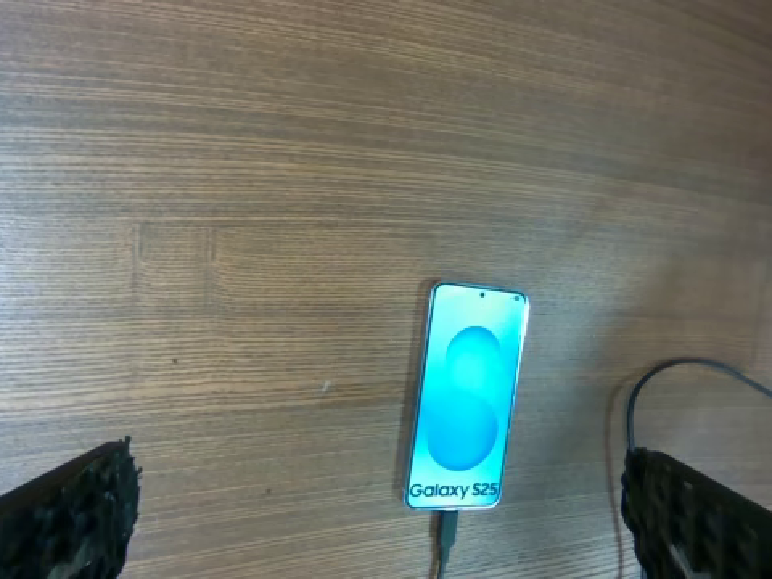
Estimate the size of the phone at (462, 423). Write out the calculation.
Physical size ~ 14.6 cm
Opposite edges: (451, 509), (482, 286)
Size in the image = sqrt((482 - 451)**2 + (509 - 286)**2) = 225 px
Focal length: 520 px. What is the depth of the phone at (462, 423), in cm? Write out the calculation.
Distance = focal length * physical size / size in the image = 520 * 14.6 / 225 = 33.7 cm
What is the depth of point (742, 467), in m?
0.45
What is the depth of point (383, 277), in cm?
32.1
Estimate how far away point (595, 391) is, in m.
0.38
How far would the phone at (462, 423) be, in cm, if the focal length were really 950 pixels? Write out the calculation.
Distance = focal length * physical size / size in the image = 950 * 14.6 / 225 = 61.6 cm
